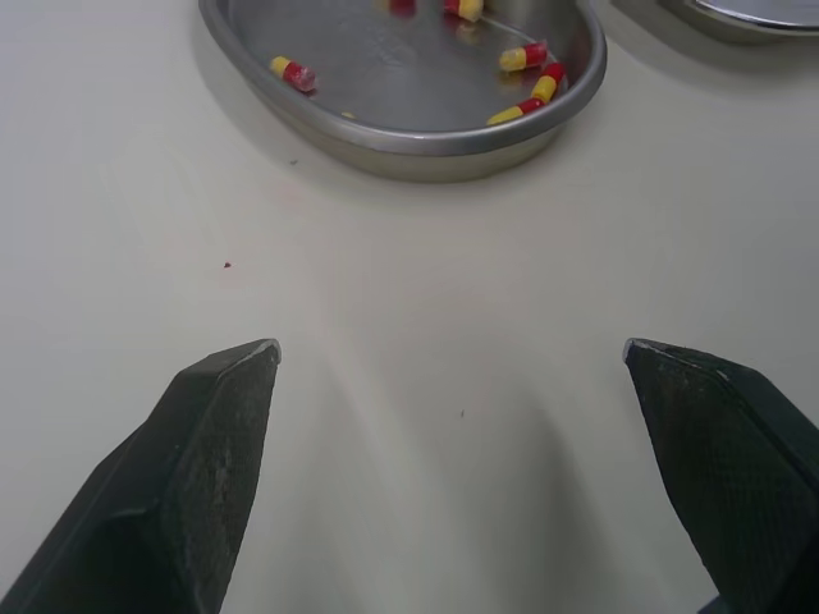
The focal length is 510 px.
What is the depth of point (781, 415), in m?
0.066
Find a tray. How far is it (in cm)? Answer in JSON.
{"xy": [416, 76], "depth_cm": 19.0}
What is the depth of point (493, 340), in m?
0.140
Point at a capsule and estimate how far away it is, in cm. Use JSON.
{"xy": [291, 69], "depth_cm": 18.4}
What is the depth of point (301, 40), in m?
0.199
